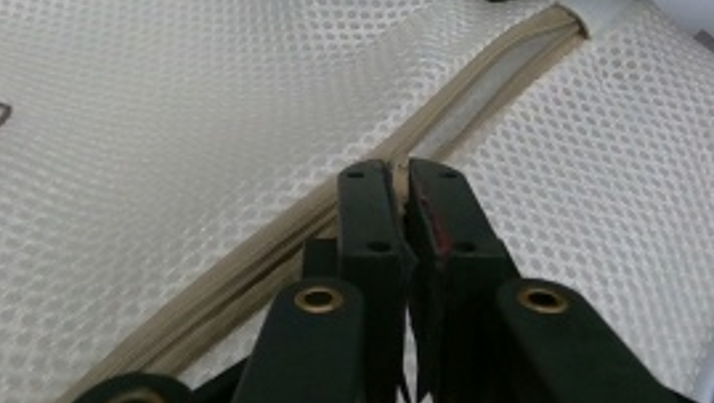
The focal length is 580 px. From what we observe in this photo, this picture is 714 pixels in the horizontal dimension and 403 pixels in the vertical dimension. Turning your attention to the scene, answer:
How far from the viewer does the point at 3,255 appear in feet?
0.425

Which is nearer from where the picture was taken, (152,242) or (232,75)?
(152,242)

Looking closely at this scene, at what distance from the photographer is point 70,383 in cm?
10.7

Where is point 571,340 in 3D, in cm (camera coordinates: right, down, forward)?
(2.3, 1.5, 6.4)

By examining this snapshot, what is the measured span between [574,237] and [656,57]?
8.3cm

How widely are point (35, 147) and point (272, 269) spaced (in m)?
0.090

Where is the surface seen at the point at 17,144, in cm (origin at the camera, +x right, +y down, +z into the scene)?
(-10.0, -1.7, 16.5)

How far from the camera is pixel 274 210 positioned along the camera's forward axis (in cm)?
13.3

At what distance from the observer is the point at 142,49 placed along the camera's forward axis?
0.207 metres

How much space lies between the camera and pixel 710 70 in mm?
205

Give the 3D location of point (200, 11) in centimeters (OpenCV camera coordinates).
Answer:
(-6.1, -7.4, 21.7)

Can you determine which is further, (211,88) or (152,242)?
(211,88)

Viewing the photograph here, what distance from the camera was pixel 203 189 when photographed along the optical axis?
15.5cm

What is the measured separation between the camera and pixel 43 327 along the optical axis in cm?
11.6

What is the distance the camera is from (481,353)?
0.252 ft

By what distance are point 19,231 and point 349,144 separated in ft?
0.284

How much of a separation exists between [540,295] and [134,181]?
12.7cm

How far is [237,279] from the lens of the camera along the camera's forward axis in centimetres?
12.2

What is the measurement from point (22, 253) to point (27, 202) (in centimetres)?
2.1

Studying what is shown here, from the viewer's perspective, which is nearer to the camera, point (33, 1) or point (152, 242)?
point (152, 242)

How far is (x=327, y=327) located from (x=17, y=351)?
3.06 inches
